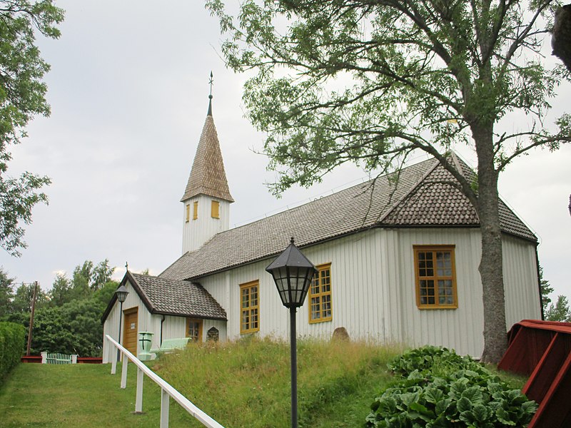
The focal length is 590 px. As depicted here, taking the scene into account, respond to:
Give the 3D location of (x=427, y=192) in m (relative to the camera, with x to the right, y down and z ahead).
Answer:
(4.68, -0.69, 19.27)

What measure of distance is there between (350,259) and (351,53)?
270 inches

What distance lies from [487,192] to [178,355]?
9.25m

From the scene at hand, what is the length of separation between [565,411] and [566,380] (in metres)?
0.40

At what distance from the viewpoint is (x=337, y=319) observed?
19578mm

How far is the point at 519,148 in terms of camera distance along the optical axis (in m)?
14.9

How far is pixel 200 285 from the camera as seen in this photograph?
27.0 m

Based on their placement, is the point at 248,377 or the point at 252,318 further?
the point at 252,318

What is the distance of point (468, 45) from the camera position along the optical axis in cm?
1458

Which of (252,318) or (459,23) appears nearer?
(459,23)

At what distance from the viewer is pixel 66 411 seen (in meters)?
10.9

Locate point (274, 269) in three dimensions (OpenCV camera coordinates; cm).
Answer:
(-15, 78, 811)

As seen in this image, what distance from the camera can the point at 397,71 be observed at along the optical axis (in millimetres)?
15625

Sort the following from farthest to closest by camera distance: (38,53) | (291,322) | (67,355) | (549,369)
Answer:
1. (67,355)
2. (38,53)
3. (549,369)
4. (291,322)

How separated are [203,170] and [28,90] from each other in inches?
623

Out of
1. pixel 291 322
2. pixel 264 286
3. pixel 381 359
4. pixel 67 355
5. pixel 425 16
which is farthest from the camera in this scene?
pixel 67 355

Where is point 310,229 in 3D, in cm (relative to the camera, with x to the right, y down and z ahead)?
(95, 59, 2259)

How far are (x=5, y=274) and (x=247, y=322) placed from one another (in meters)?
48.5

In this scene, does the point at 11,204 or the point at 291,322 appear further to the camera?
the point at 11,204

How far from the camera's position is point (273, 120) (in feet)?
51.7

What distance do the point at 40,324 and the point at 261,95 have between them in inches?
1418

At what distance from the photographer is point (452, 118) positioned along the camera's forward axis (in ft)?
47.9

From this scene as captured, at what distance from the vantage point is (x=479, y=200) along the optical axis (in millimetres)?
15469
